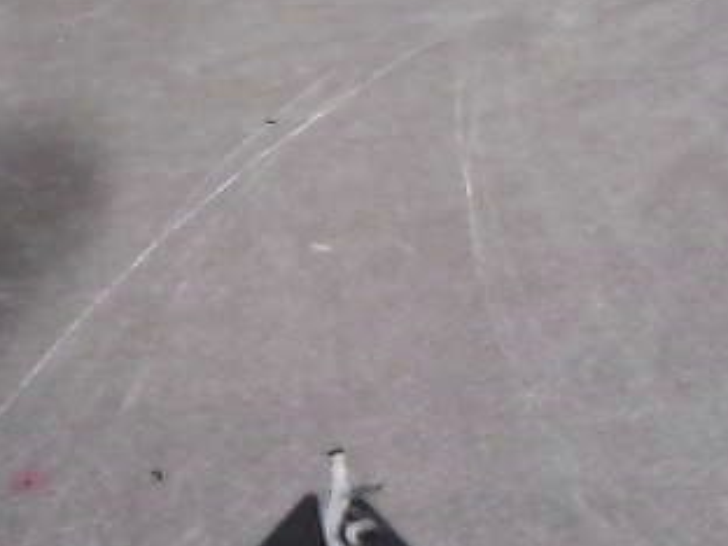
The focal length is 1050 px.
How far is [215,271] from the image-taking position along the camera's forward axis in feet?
1.30

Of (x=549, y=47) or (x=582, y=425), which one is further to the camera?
(x=549, y=47)

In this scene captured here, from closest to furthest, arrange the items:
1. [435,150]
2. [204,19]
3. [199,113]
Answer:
[435,150] → [199,113] → [204,19]

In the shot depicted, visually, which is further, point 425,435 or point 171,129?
point 171,129

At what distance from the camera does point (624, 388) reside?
33.7cm

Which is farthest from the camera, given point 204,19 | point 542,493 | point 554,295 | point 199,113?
point 204,19

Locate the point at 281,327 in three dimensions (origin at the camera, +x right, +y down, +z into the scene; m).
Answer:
(-0.029, 0.019, 0.366)

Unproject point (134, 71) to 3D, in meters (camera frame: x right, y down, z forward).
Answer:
(-0.123, -0.108, 0.567)

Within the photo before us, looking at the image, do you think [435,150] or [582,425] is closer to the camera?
[582,425]

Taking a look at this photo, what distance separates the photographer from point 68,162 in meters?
0.48

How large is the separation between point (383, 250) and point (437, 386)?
8.7 centimetres

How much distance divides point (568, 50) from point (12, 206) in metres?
0.32

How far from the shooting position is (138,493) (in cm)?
29.6

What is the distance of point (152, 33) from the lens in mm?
616

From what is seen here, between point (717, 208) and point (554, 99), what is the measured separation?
125 mm

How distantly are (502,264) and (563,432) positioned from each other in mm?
97

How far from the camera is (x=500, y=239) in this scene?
41.8cm

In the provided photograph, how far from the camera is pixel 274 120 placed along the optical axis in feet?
1.69

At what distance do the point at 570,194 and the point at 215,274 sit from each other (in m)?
0.16

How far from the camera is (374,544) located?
0.11 m

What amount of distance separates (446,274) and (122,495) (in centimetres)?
15.5

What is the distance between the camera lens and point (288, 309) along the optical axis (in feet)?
1.23

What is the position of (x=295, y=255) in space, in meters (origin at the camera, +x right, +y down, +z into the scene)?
(-0.027, -0.007, 0.408)
